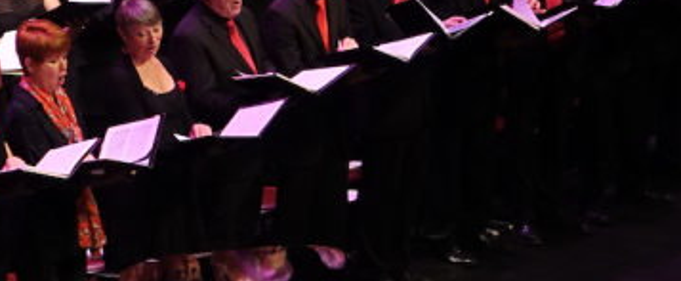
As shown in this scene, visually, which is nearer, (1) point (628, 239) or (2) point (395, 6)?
(2) point (395, 6)

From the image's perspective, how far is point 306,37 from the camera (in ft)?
43.8

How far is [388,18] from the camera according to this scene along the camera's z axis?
14.0 metres

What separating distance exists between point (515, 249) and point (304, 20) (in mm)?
2177

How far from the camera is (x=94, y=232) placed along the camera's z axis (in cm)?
1170

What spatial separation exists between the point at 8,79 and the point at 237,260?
2545mm

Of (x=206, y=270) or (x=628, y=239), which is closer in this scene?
(x=206, y=270)

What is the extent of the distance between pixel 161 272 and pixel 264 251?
1.25 feet

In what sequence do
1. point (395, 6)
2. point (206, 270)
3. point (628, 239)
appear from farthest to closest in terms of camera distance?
point (628, 239) → point (395, 6) → point (206, 270)

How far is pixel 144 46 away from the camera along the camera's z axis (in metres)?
12.1

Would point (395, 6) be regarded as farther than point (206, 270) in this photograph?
Yes

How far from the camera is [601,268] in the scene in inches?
573

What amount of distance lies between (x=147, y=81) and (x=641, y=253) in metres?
3.41

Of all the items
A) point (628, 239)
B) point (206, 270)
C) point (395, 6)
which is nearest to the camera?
point (206, 270)

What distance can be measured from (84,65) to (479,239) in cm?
265

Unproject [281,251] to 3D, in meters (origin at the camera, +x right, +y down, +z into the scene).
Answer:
(-0.18, 0.34, 10.32)

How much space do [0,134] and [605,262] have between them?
13.6 ft

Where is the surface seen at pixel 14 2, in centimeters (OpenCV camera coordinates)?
(-128, -54, 1324)

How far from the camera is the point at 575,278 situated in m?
14.4

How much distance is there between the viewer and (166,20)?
14.0m

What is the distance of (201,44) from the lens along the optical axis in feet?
41.8

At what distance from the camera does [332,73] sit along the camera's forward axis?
39.7 feet

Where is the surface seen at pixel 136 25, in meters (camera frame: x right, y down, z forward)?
(-0.73, -0.41, 12.05)
